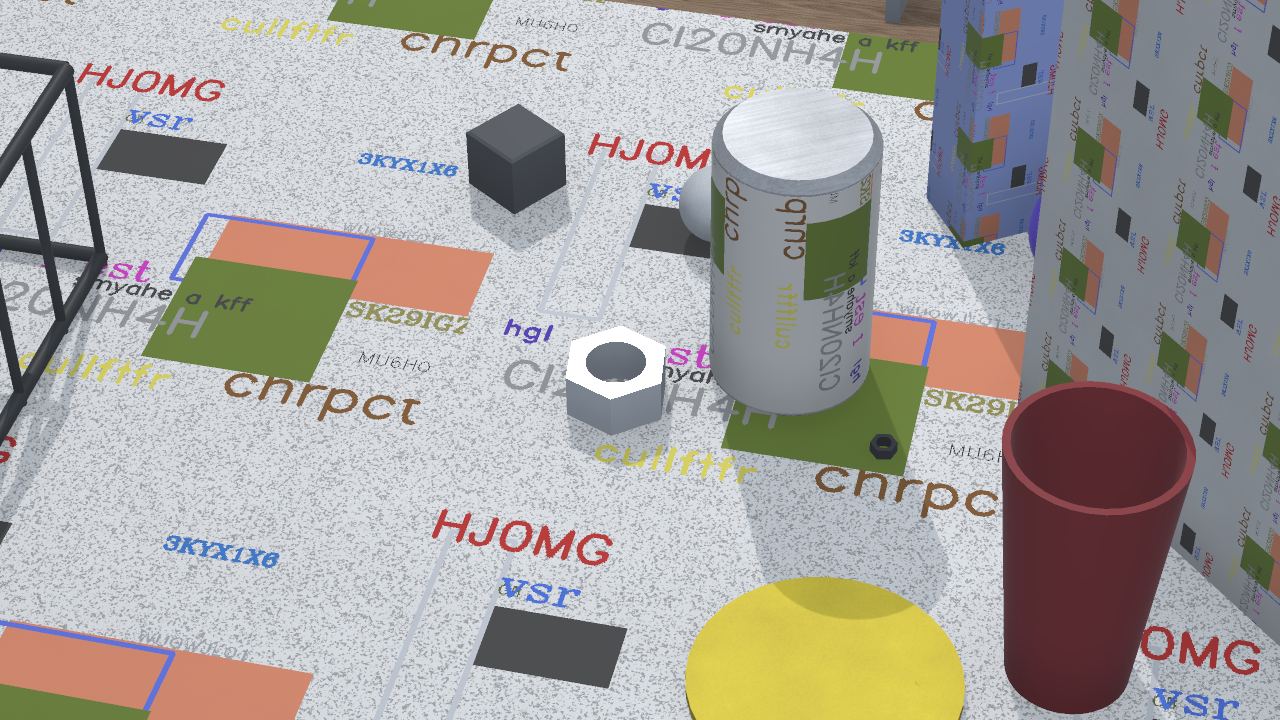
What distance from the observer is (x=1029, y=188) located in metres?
1.178

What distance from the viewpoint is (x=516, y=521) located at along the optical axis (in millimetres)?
1068

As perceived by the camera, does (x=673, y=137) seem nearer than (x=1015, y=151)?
No

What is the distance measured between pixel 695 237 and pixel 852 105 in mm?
152

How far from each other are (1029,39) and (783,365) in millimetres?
172

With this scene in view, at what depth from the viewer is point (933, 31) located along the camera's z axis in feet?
8.682

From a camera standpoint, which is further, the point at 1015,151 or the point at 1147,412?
the point at 1015,151

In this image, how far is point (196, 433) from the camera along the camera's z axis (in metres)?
1.106

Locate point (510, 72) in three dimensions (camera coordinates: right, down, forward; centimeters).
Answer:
(-6.1, -13.5, 128.6)

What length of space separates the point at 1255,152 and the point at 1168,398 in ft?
0.429

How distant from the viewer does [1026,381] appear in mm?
1100

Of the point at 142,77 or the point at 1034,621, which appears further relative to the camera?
the point at 142,77

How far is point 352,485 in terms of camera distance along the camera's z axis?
108.3cm

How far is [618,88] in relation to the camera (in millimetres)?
1276

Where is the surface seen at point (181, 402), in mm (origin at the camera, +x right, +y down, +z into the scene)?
(-188, 17, 1120)

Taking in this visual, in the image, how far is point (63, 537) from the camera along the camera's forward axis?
1.063 m

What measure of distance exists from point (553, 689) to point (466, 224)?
0.273 metres

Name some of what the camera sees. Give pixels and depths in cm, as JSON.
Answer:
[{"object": "can", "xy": [793, 250], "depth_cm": 104.7}, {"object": "nut", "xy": [612, 363], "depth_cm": 112.2}]
